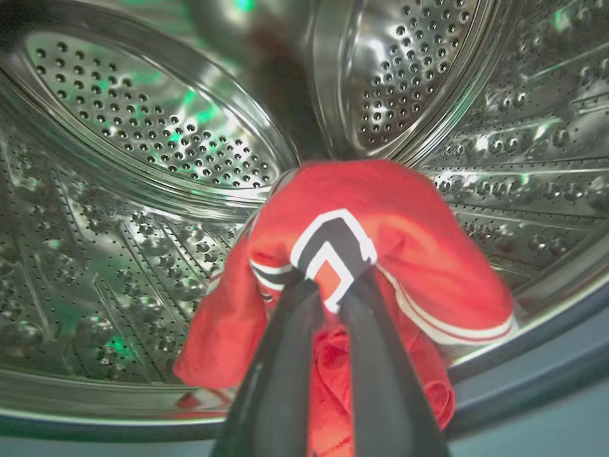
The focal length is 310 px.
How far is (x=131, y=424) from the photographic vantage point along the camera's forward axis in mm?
176

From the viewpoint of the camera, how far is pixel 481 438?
0.479 feet

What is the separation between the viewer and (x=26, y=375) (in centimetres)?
16.2

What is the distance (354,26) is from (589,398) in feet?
1.13

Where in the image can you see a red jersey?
[378,216]

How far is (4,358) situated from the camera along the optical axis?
15.8cm

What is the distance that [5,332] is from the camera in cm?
16.9

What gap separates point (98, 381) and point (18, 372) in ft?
0.13

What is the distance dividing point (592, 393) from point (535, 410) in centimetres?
2.7

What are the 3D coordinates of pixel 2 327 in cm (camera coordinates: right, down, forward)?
(-15.5, 5.1, 16.9)

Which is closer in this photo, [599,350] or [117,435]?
[599,350]

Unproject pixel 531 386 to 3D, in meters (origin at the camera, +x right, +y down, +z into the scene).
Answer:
(0.109, 0.077, 0.139)

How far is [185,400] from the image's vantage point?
0.19m

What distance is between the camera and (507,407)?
0.474 feet

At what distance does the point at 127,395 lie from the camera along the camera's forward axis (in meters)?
0.19

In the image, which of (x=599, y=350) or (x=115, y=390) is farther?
(x=115, y=390)
